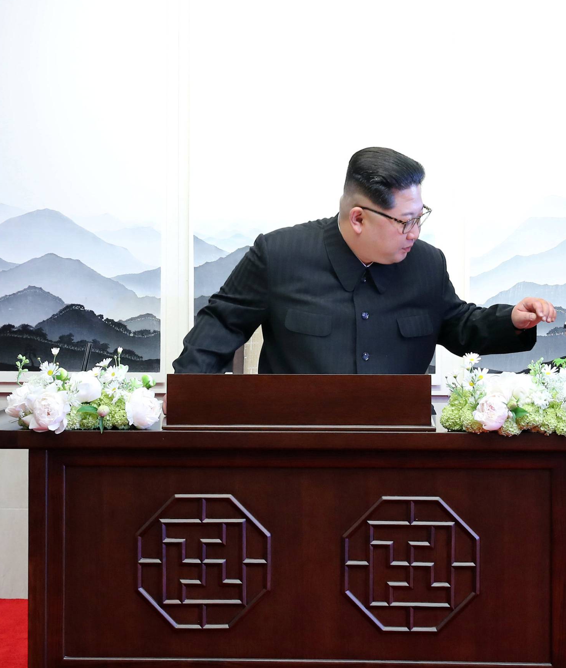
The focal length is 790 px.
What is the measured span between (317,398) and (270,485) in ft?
0.91

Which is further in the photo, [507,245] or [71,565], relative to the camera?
[507,245]

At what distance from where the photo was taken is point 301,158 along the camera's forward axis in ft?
12.5

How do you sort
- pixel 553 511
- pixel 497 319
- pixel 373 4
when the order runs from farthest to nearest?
pixel 373 4 → pixel 497 319 → pixel 553 511

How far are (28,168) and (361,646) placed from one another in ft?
9.19

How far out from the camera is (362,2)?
12.4 ft

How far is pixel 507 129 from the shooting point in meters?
3.77

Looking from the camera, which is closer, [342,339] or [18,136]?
[342,339]

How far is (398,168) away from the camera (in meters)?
2.67

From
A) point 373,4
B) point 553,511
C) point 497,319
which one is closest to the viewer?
point 553,511

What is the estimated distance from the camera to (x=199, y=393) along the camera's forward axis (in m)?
2.25

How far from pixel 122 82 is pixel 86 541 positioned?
2.41 m

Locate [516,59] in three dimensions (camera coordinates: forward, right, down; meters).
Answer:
(3.76, 1.12, -1.31)

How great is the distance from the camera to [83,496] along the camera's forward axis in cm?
226

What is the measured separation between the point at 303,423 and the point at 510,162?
7.09 ft

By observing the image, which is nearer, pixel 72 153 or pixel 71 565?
pixel 71 565

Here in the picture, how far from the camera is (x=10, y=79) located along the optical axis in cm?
389

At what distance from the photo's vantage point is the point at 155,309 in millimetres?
3892

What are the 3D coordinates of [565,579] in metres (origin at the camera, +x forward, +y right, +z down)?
(2.17, 0.77, 0.67)

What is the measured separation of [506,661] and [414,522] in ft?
1.50

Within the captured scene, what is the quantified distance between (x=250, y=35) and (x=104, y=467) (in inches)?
94.9

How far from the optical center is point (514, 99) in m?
3.76

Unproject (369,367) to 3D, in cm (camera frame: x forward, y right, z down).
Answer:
(284, 31, 12)
